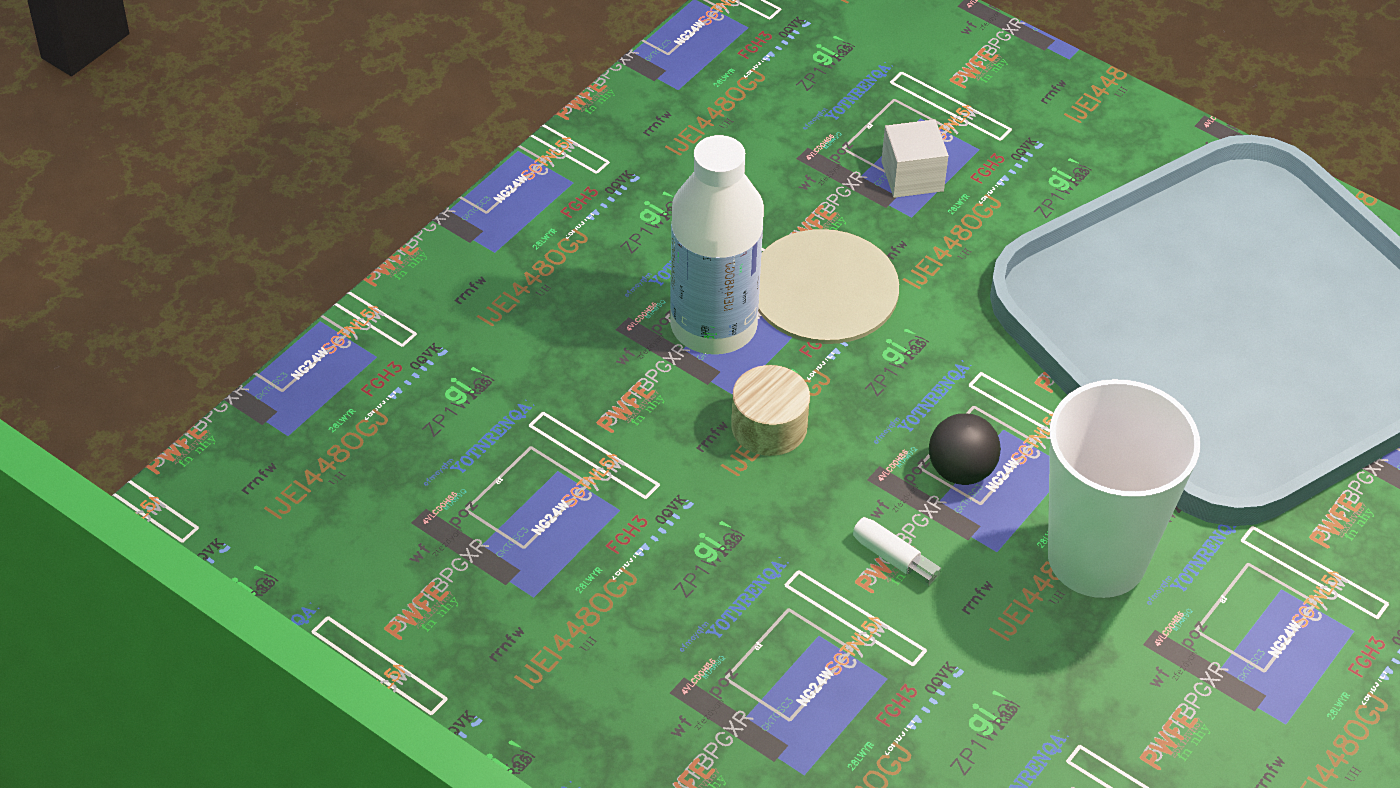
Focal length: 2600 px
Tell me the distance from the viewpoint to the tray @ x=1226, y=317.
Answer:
Roughly 1.65 metres from the viewpoint.
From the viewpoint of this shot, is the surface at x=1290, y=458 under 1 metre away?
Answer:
no
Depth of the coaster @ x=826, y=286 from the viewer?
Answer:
It's roughly 1.65 metres from the lens.
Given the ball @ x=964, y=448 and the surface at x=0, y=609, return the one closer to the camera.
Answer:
Going with the surface at x=0, y=609.
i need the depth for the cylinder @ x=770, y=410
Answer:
Its depth is about 1.55 metres.
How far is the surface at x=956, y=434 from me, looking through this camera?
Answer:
Roughly 1.53 metres.
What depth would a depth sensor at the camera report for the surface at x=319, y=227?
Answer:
Around 2.85 metres.
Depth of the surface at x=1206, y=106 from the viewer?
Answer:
Depth: 2.99 metres.
